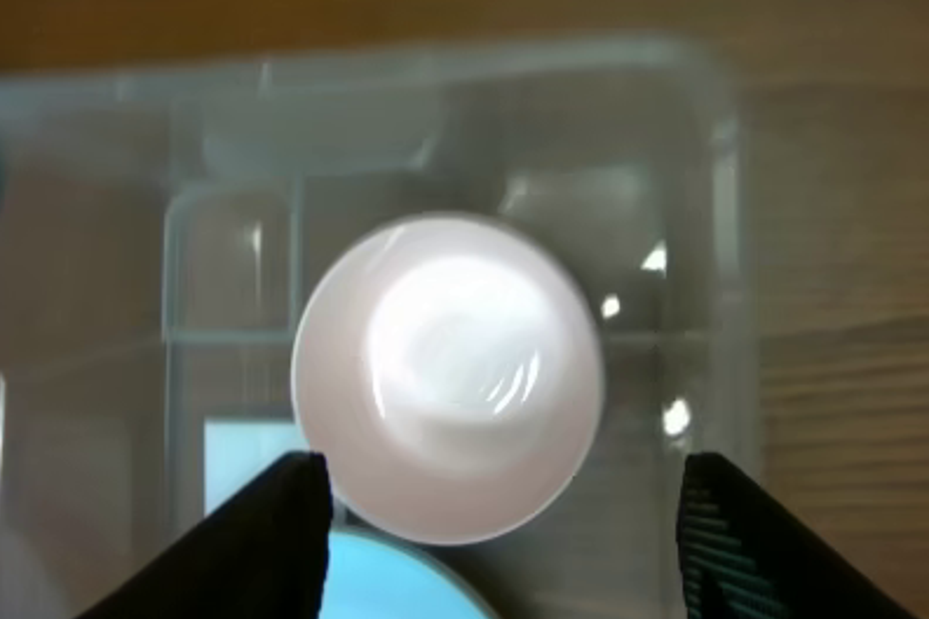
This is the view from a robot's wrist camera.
1. fingertips to the container at 134,202, forward component along the gripper's pointing direction only? In m, please. No need to be exact.
0.26 m in the pointing direction.
2. Relative to my gripper, is the container at 134,202 on the left or the right?
Pretty sure it's left.
